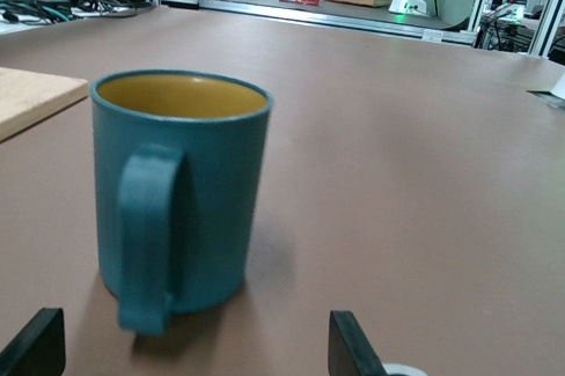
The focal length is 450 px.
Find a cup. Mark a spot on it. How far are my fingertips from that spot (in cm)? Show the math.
Where the fingertips would meet: at (198, 318), depth: about 16.4 cm
Cup: at (178, 132), depth: about 16.6 cm
Forward = object depth - fingertip depth = 16.6 - 16.4 = 0.2 cm
Right of the fingertips: about -0.7 cm
Down from the fingertips: about -6.8 cm
Distance = sqrt(forward^2 + right^2 + down^2) = sqrt(0.2^2 + (-0.7)^2 + (-6.8)^2) = 6.8 cm
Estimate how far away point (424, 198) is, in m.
0.336
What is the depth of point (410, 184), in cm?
35.9
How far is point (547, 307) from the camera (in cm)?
22.6
